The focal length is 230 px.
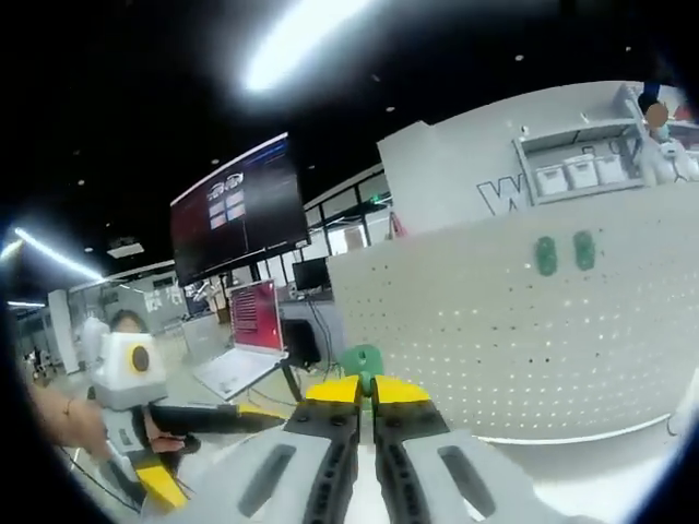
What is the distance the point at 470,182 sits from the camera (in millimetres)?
2422

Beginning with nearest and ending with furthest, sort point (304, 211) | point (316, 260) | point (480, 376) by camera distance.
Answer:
point (480, 376) → point (304, 211) → point (316, 260)

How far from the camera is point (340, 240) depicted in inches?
193.18

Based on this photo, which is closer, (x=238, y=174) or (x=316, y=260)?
(x=238, y=174)

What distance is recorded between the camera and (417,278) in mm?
327

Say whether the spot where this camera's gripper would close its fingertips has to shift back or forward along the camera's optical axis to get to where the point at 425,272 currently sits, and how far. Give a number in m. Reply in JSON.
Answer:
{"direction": "forward", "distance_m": 0.190}

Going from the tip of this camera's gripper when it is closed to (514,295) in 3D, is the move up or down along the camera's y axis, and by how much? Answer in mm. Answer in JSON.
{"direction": "up", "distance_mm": 23}

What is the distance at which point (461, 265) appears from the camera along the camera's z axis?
28.1 centimetres

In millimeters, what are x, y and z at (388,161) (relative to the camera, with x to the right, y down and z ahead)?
(341, -1468, 2913)

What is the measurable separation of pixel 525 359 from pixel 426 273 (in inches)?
7.48

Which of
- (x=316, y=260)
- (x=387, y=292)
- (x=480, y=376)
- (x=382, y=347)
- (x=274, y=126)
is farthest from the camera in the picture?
(x=316, y=260)

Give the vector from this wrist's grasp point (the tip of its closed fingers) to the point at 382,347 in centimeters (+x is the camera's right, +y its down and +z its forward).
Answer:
(2.4, 8.7, 27.3)

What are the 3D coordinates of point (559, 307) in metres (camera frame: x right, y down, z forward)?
(0.234, 0.046, 0.199)

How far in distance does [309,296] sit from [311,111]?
2283 millimetres

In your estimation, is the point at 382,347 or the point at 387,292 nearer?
the point at 387,292

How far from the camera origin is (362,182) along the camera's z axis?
418.7 centimetres

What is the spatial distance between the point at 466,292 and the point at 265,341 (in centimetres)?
66.0

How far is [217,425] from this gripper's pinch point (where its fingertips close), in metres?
0.17

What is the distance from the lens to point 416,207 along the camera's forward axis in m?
2.81

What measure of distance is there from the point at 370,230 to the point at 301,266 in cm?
178.0

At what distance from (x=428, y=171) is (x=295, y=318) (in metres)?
2.53

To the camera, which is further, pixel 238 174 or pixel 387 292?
pixel 238 174

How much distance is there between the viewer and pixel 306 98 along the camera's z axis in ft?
6.02

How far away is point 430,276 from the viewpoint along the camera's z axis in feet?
1.03

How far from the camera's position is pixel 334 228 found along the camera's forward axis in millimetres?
4956

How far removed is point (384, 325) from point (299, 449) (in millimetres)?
346

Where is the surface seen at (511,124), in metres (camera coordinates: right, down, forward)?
(1.362, -1.320, 1.494)
